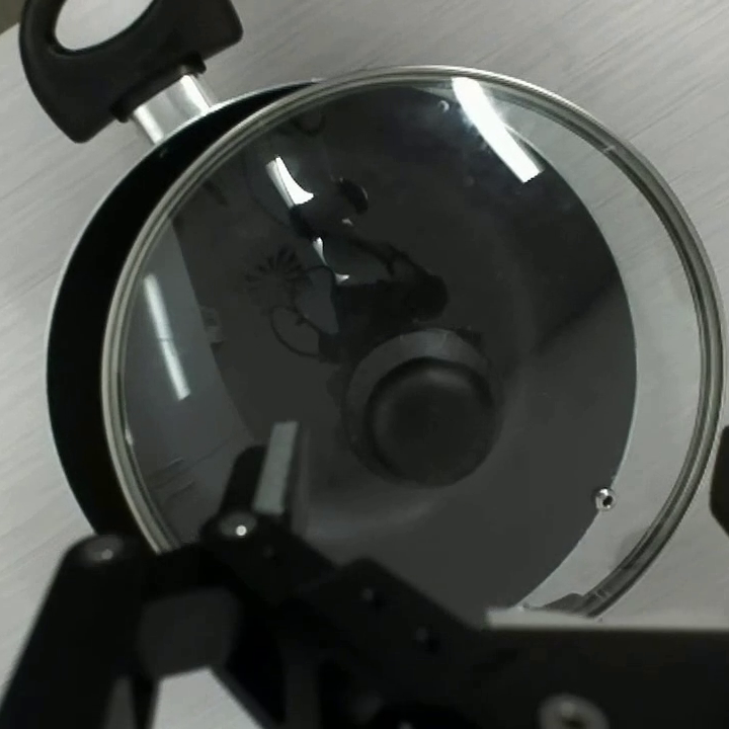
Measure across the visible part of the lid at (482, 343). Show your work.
Actual size ≈ 23.3 cm
Edges: (126, 268), (720, 394)
Size in pixels = √((720 − 126)² + (394 − 268)²) = 607 px
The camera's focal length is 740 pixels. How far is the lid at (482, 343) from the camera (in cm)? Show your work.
Distance from the camera = focal length × actual size / size in pixels = 740 × 23.3 / 607 = 28.4 cm
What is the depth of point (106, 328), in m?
0.295
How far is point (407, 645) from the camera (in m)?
0.085
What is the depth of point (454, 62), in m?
0.389
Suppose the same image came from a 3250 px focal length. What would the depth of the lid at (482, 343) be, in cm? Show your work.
Distance from the camera = focal length × actual size / size in pixels = 3250 × 23.3 / 607 = 124.8 cm
